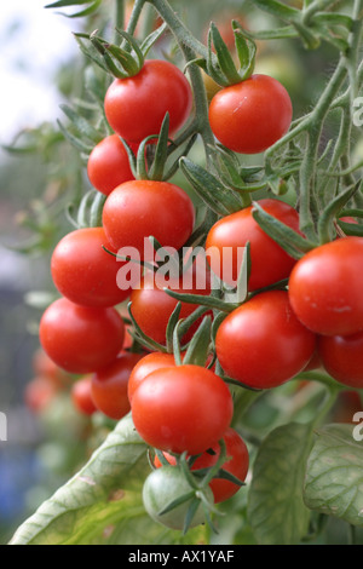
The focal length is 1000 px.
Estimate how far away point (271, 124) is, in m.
0.287
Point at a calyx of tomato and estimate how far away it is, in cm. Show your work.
Position in the image: (119, 53)
Opposite edges: (82, 51), (149, 50)
Size in pixels = sqrt((149 - 82)^2 + (51 - 50)^2) = 67 px
Real size ≈ 2.0 cm
Depth = focal length * real size / size in pixels = 1000 * 2.0 / 67 = 29.9 cm
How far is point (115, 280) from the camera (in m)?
0.325
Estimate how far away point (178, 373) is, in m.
0.271
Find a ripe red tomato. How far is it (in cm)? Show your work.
Position in the image: (182, 409)
Opposite edges: (132, 411), (232, 407)
Size in pixels = sqrt((232 - 132)^2 + (411 - 407)^2) = 100 px
Real size ≈ 2.7 cm
Depth = focal length * real size / size in pixels = 1000 * 2.7 / 100 = 27.0 cm
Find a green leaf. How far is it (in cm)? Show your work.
Position in the image: (91, 494)
Opposite edges: (11, 544), (144, 443)
Size in pixels = sqrt((144 - 11)^2 + (544 - 443)^2) = 167 px
Real size ≈ 5.7 cm
Depth = focal length * real size / size in pixels = 1000 * 5.7 / 167 = 34.1 cm
